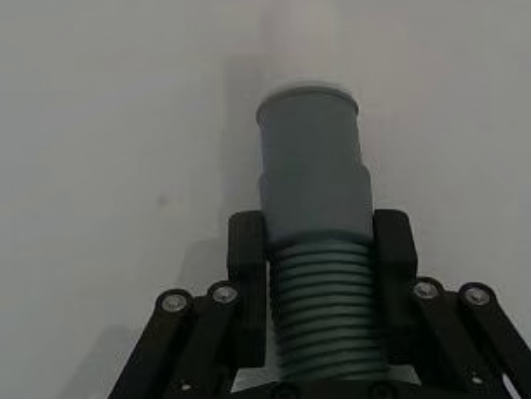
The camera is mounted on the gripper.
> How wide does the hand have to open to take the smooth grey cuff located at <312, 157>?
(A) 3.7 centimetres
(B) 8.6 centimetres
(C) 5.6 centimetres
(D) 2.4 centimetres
D
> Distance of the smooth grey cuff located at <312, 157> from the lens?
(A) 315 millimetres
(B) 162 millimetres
B
